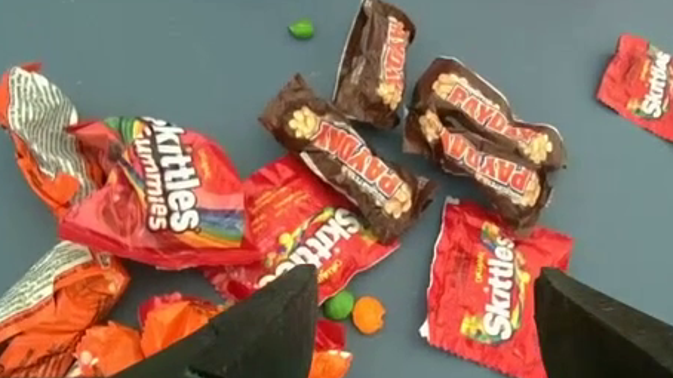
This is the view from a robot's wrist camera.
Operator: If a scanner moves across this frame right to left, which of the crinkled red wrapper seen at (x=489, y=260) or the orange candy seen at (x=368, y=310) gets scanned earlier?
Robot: the crinkled red wrapper
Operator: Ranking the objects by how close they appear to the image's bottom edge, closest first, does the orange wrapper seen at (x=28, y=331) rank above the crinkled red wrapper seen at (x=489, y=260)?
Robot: yes
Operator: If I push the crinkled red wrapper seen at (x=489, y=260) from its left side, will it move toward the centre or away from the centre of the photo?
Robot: away from the centre
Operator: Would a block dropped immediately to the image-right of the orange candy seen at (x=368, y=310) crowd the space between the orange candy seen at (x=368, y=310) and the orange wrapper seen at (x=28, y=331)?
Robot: no
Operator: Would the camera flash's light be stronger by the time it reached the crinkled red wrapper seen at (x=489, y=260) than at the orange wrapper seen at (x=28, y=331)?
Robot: no
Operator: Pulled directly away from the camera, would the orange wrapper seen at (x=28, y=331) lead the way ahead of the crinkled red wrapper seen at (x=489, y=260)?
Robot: no
